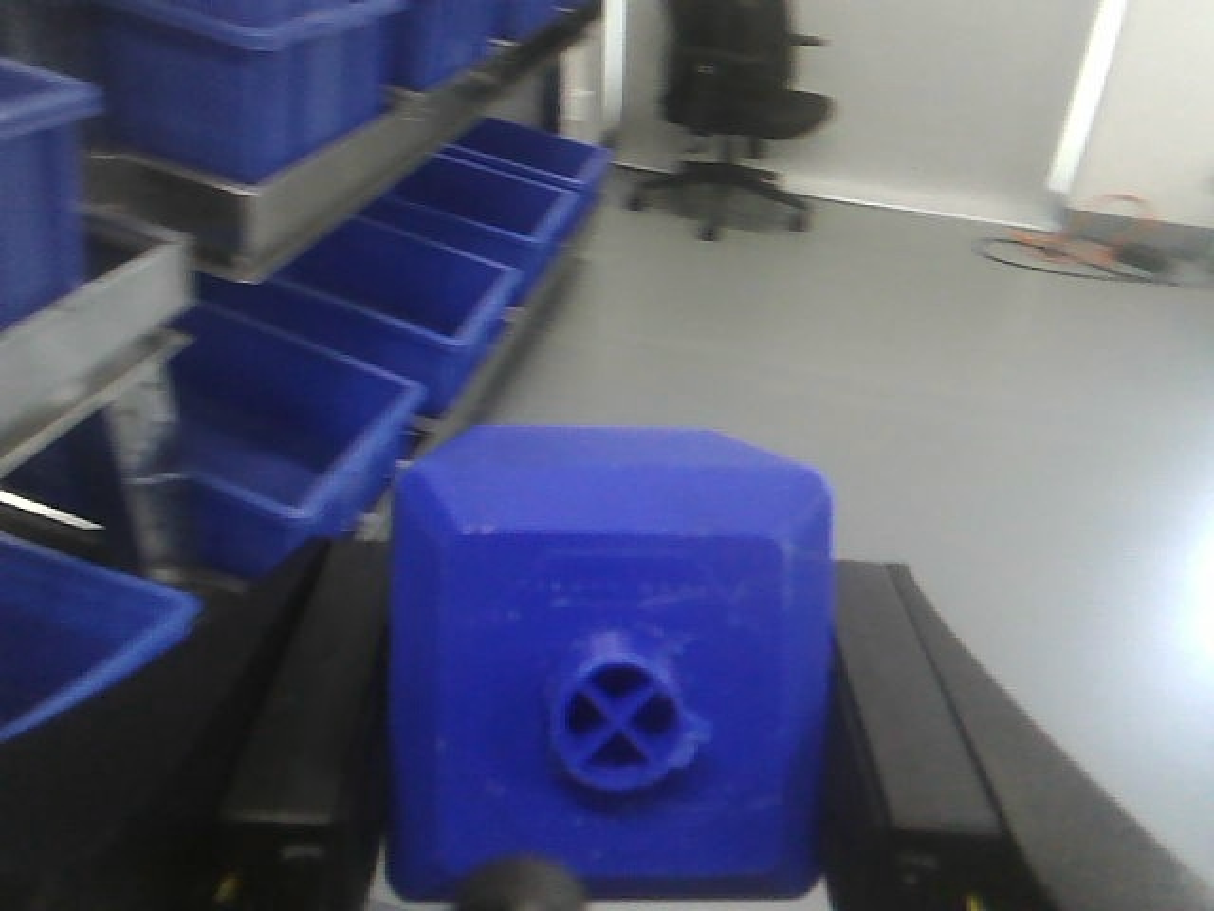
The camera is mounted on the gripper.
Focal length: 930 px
camera depth of the round crossed boss: 9 cm.
